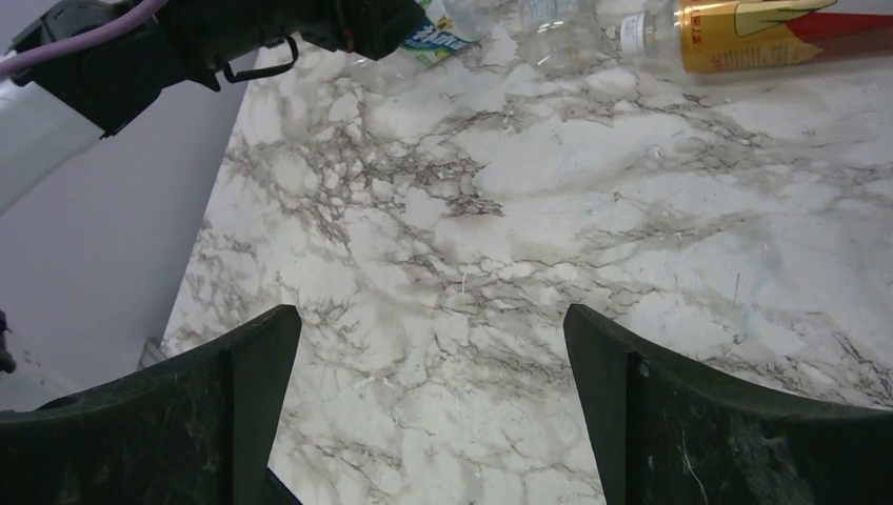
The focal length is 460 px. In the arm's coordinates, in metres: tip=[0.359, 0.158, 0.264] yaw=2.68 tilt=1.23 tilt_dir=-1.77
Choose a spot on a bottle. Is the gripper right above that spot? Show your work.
Bottle: at (457, 25)
Spot straight below the gripper: (625, 349)
Gap right in the picture ≈ -0.117 m
Gap up in the picture ≈ 0.324 m
Picture right, in the arm's axes = (cos(yaw), sin(yaw)) = (cos(2.68), sin(2.68)) = (-0.895, 0.445)
Picture up, in the arm's axes = (-sin(yaw), cos(yaw)) = (-0.445, -0.895)
Move = gap right * picture right + gap up * picture up = -0.117 * (-0.895, 0.445) + 0.324 * (-0.445, -0.895) = (-0.039, -0.342) m
Goal = tip + move = (0.359, 0.158) + (-0.039, -0.342) = (0.320, -0.184) m
Length of the move = sqrt((-0.039)^2 + (-0.342)^2) = 0.344 m
Lined up (within 0.02 m)? 0.344 >= 0.02, so no
